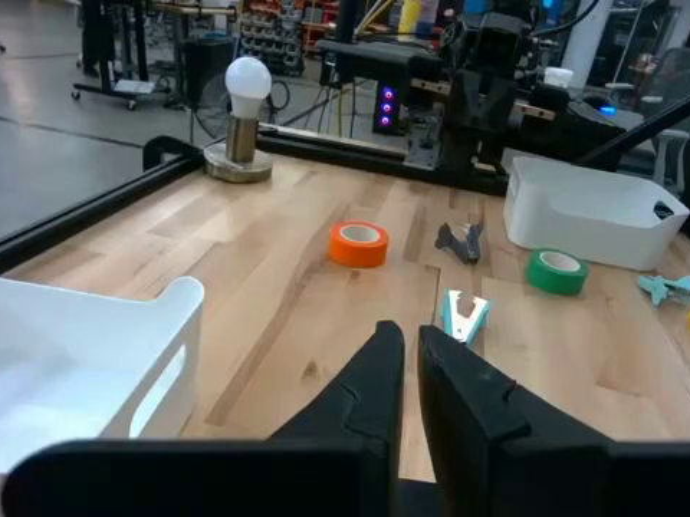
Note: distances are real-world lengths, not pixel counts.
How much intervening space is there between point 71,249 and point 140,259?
0.068 m

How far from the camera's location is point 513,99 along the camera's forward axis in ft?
1.660

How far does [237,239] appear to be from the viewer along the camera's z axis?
0.503m

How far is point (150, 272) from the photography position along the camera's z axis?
43.8 centimetres

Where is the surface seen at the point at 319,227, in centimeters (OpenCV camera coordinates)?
(-2.8, -3.6, 54.6)

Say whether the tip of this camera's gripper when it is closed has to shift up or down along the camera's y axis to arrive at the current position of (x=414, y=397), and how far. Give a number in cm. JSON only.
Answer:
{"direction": "down", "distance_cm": 8.4}

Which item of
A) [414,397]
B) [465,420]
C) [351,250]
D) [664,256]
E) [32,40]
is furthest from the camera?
[32,40]

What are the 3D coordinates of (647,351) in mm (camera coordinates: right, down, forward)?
(280, 86, 413)

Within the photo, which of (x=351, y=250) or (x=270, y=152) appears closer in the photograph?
(x=351, y=250)

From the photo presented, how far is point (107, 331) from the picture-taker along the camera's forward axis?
326 mm

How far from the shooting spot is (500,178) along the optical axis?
2.428 ft

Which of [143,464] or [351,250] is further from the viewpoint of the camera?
[351,250]

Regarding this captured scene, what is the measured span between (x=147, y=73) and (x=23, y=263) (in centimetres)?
357.6

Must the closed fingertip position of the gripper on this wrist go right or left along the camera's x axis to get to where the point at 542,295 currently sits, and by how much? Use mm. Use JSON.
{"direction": "right", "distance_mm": 191}

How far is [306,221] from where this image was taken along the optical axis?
55.3cm

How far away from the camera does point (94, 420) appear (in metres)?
0.298

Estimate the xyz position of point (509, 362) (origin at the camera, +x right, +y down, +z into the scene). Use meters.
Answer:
(0.139, 0.088, 0.385)

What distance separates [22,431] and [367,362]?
0.971ft

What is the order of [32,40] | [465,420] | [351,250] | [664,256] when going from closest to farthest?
[465,420], [351,250], [664,256], [32,40]

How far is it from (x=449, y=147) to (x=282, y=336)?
0.479 meters

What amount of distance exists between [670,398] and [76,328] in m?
0.461

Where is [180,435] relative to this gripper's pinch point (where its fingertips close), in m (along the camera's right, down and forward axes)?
(-0.119, 0.092, 0.187)

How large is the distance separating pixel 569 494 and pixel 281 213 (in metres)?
0.538

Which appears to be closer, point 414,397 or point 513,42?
point 414,397

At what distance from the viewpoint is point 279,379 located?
34.6cm

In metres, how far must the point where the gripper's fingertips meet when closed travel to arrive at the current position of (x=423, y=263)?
0.400

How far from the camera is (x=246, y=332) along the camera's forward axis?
38.4 centimetres
